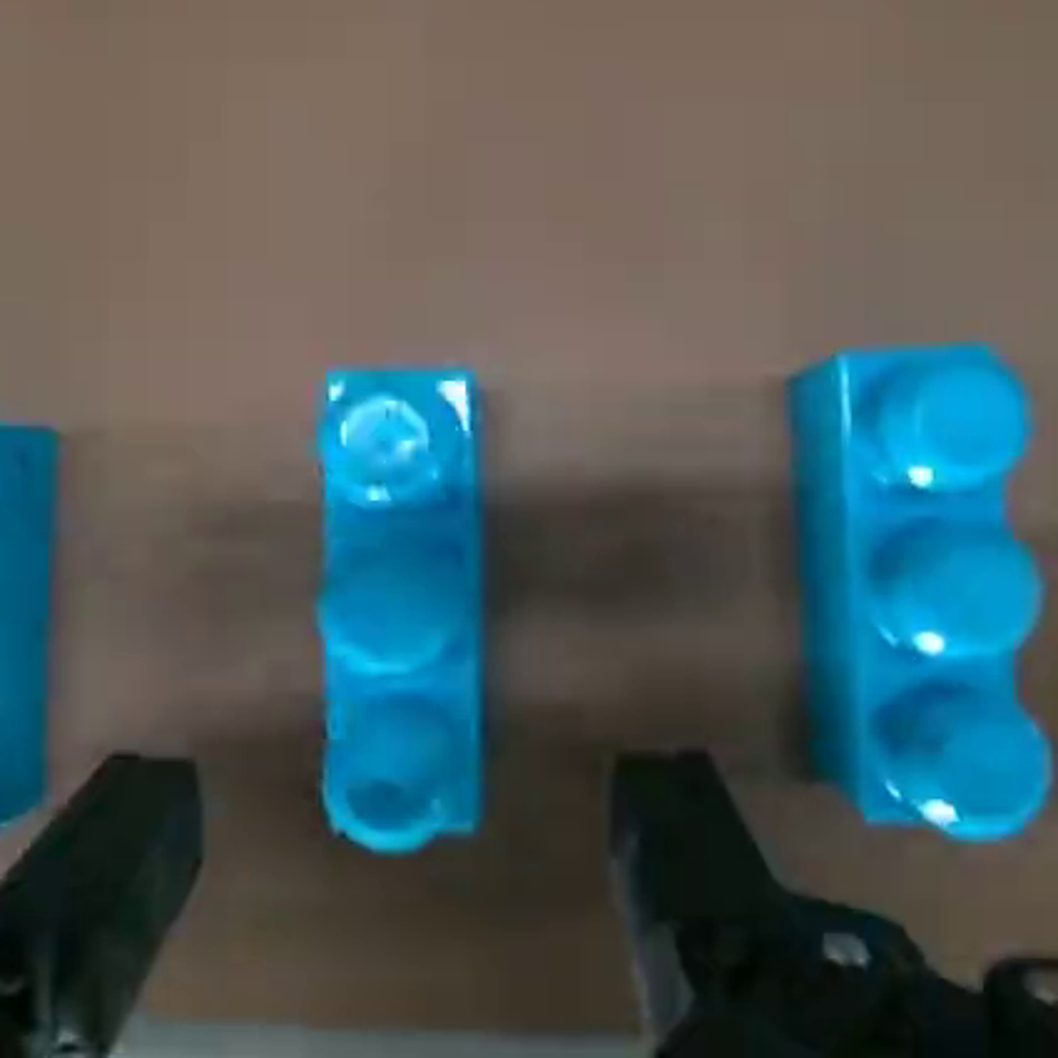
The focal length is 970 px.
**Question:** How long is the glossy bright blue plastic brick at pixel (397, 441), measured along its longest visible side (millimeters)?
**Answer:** 91 mm

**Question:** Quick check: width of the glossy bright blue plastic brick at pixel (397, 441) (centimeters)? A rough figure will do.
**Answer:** 3 cm

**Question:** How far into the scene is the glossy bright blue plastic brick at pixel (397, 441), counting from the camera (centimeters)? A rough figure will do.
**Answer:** 18 cm

